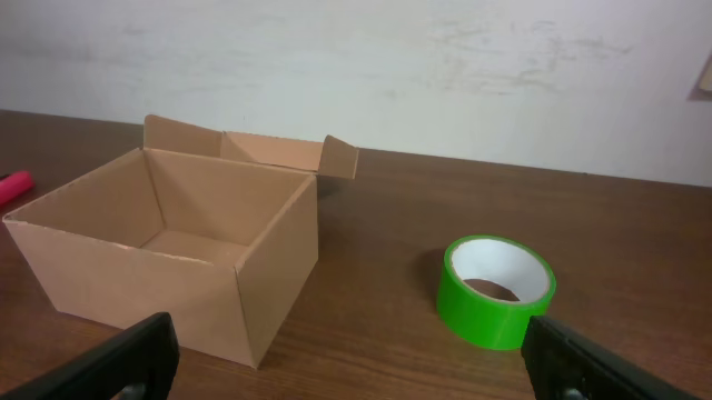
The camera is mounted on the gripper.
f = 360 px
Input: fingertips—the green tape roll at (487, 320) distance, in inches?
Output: 8.6
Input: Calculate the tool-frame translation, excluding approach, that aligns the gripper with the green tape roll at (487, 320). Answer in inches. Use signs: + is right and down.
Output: 4.1, 5.1
